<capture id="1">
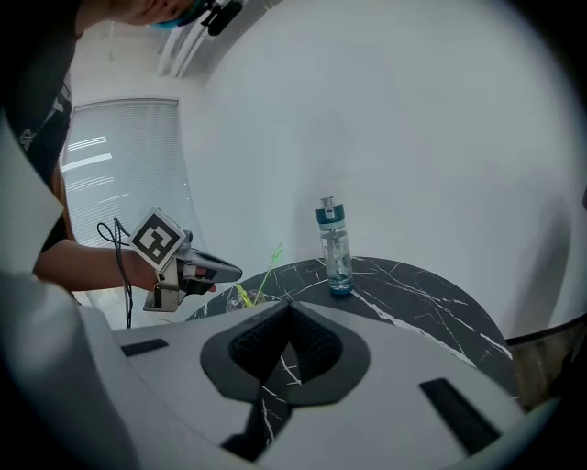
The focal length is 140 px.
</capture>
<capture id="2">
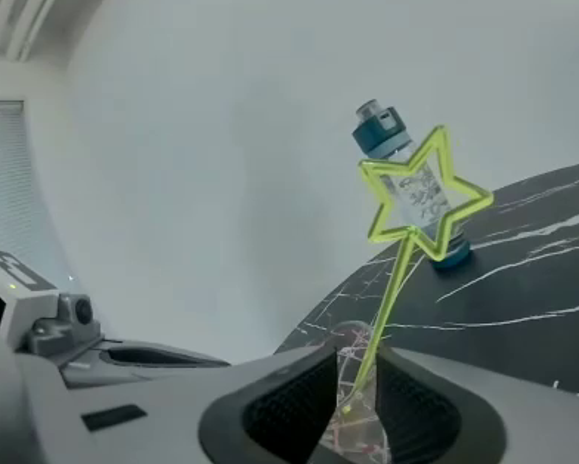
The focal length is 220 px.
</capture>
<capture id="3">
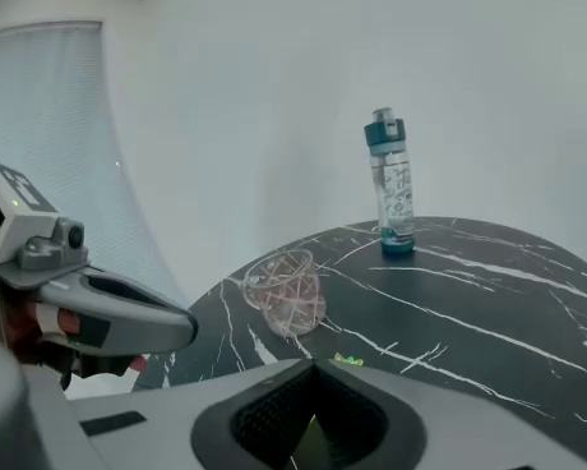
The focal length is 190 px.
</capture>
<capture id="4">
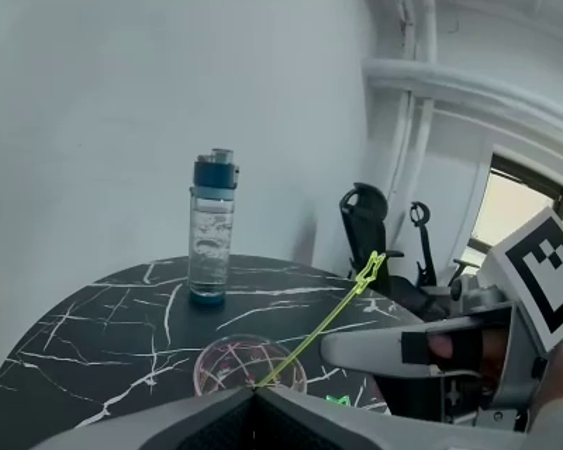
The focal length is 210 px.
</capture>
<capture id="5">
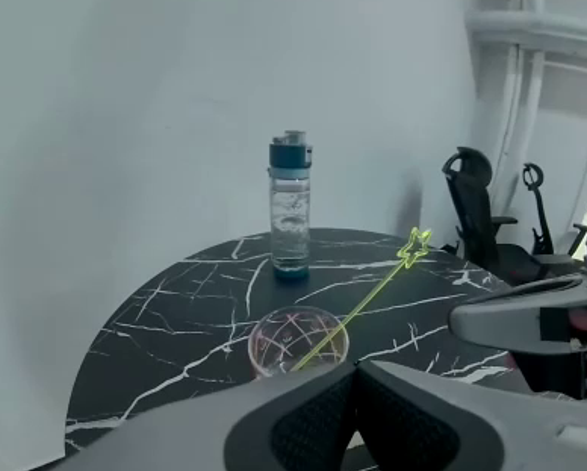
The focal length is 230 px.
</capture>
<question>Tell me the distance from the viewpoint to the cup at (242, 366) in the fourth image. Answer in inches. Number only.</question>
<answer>7.2</answer>
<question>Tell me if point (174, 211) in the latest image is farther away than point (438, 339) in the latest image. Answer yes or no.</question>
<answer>Yes</answer>
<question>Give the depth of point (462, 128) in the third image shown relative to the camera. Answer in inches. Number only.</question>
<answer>17.2</answer>
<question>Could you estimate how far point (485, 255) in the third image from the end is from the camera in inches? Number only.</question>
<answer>9.7</answer>
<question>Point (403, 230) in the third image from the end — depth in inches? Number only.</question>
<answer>12.9</answer>
